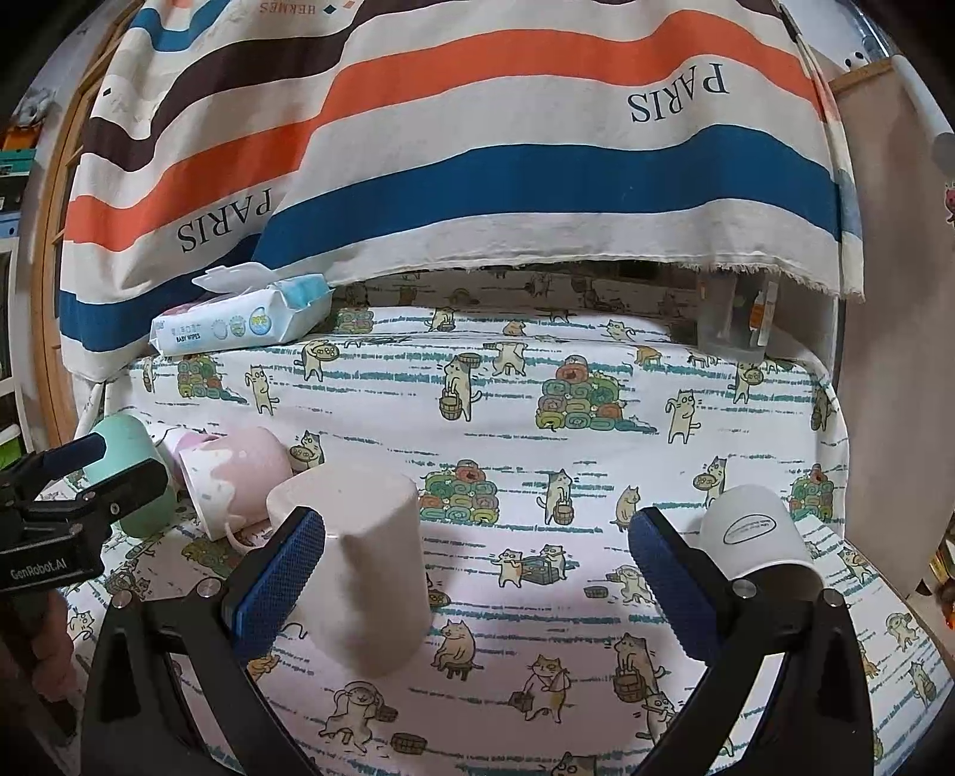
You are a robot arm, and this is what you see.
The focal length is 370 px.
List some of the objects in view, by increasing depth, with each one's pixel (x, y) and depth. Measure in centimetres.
1. white cup: [364, 604]; 14.5 cm
2. white cup: [748, 531]; 16.5 cm
3. pink cup: [229, 479]; 23.7 cm
4. clear plastic container: [736, 312]; 25.4 cm
5. baby wipes pack: [256, 308]; 28.6 cm

